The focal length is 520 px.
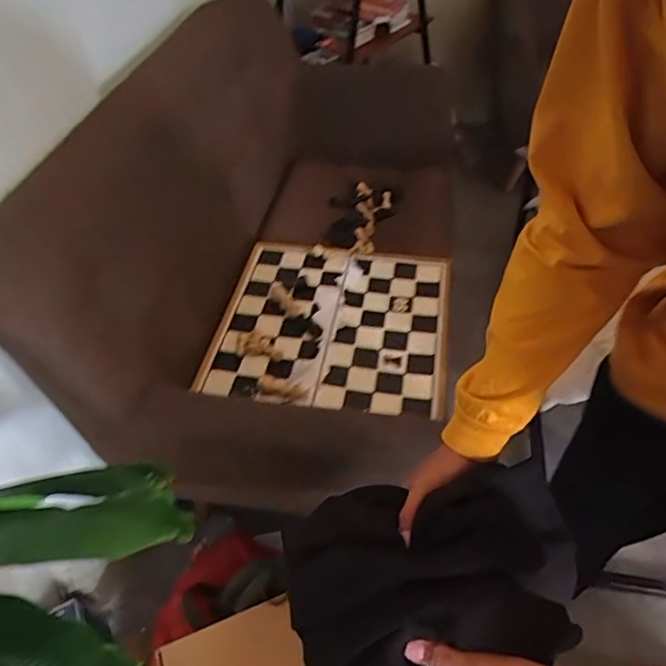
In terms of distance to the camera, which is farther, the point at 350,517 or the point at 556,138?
the point at 350,517

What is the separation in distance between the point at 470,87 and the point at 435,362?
56.15 inches

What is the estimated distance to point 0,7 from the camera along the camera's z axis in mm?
653

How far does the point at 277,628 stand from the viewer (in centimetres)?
89.5

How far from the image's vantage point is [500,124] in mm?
2106

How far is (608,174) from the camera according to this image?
0.365 metres

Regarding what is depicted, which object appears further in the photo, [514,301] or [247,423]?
[247,423]

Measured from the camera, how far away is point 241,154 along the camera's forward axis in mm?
1545

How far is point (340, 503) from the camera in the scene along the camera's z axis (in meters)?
0.554

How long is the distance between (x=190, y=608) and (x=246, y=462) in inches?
19.75

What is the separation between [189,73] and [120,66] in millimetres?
157

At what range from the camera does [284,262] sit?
1.286 meters

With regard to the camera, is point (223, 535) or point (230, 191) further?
point (230, 191)

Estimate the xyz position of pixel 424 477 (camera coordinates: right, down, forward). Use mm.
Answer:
(92, 145, 526)

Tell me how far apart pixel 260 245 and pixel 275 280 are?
0.121m

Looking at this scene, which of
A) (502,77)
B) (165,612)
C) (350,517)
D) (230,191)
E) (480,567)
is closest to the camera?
(480,567)

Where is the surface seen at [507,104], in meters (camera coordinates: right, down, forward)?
(0.699, -0.913, 2.099)

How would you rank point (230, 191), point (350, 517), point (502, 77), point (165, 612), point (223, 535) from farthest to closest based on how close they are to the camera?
point (502, 77) > point (230, 191) > point (223, 535) > point (165, 612) > point (350, 517)

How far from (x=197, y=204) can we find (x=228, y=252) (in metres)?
0.215

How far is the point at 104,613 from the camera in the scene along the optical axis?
121.1 cm

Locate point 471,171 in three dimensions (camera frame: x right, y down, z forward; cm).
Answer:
(55.3, -64.5, 209.3)

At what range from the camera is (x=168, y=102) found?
1174 millimetres

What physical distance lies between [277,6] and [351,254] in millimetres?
1048
